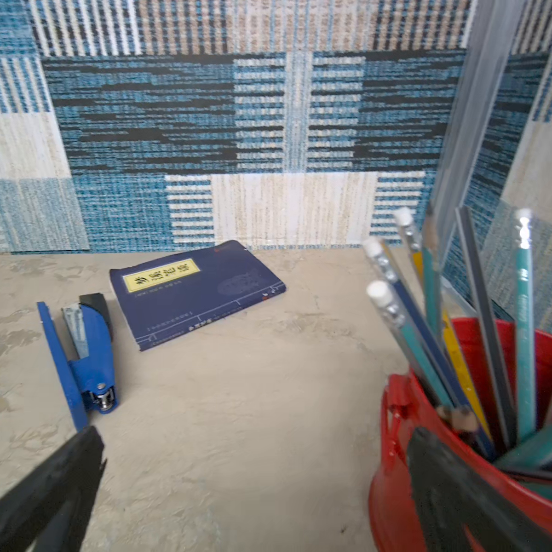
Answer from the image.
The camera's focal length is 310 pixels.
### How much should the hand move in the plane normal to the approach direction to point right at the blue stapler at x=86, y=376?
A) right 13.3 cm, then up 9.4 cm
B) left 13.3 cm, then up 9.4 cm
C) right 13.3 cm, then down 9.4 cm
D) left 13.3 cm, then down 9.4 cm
D)

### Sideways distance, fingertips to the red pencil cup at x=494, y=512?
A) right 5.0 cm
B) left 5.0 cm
A)

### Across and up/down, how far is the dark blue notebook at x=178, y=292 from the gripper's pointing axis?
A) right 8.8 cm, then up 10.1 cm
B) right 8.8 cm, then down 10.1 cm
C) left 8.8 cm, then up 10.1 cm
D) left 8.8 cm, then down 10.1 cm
D)

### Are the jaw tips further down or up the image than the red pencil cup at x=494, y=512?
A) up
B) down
A)

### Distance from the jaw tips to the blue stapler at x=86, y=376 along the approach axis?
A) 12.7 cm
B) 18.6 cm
A)

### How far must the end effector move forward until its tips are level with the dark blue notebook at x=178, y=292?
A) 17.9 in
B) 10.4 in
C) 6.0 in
B)

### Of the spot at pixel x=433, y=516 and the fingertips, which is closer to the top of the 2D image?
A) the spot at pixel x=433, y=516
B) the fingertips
B)

